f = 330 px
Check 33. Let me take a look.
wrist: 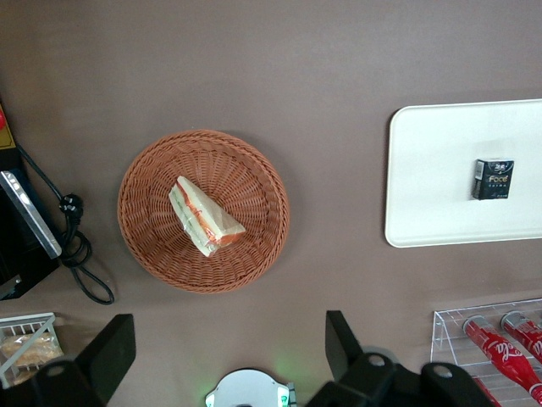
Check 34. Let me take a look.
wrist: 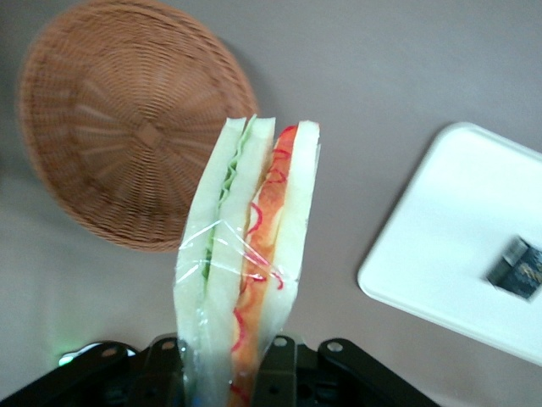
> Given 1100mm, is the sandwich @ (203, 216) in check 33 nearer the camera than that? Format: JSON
{"result": true}
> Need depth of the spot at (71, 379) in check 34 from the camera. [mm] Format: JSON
{"result_mm": 93}
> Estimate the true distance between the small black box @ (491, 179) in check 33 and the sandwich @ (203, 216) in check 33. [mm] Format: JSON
{"result_mm": 511}
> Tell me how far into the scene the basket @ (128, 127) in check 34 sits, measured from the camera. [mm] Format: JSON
{"result_mm": 422}
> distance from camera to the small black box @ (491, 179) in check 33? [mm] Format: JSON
{"result_mm": 587}
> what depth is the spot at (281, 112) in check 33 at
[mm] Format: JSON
{"result_mm": 566}
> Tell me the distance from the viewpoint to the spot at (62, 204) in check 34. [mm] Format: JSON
{"result_mm": 420}
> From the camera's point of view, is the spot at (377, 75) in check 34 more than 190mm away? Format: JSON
{"result": true}
